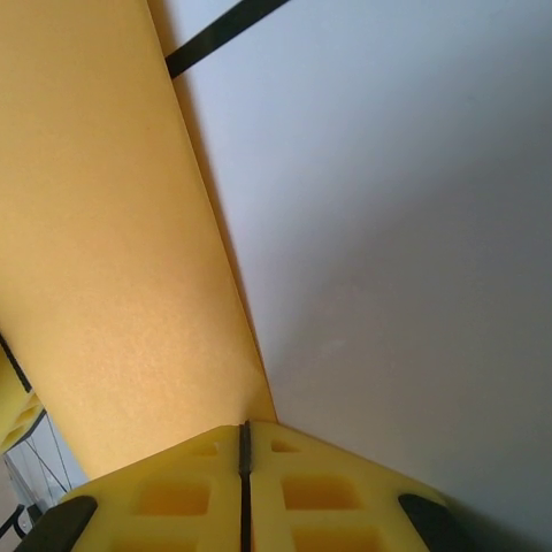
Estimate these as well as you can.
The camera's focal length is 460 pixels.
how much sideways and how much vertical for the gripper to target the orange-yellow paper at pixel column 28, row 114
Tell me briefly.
4.0 centimetres left and 6.3 centimetres up, then it's aligned.
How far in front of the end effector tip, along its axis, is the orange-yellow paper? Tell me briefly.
Roughly 1.8 centimetres ahead of the tips.
